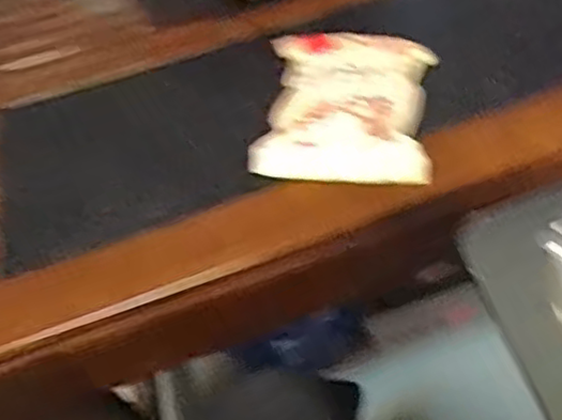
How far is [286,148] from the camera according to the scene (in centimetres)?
66.9

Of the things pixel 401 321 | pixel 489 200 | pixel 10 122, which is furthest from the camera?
pixel 401 321

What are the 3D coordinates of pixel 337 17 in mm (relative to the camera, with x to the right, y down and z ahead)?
(69, -225, 837)

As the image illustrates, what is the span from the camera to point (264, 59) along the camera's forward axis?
32.62 inches

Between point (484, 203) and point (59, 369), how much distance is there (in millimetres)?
416

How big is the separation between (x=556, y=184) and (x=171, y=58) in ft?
1.501

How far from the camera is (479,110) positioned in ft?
2.230

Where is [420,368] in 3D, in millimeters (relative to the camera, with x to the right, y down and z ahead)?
(215, 246, 1064)

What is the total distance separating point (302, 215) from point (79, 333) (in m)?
0.212

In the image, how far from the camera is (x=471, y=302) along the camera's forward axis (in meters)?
1.026

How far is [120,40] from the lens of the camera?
0.880m

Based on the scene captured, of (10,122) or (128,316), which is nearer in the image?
(128,316)

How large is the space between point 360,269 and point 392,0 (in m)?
0.353

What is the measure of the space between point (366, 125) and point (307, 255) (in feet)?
0.433

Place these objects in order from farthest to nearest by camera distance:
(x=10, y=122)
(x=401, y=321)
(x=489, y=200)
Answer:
(x=401, y=321) → (x=10, y=122) → (x=489, y=200)

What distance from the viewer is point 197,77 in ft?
2.774

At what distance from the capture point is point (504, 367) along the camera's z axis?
1014 mm

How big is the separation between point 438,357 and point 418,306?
0.087m

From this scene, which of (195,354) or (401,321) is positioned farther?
(401,321)

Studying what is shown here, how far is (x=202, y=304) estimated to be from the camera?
0.659 meters

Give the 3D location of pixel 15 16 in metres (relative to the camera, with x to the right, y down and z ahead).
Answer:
(-0.317, -0.239, 0.982)

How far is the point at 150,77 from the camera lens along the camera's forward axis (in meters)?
0.841
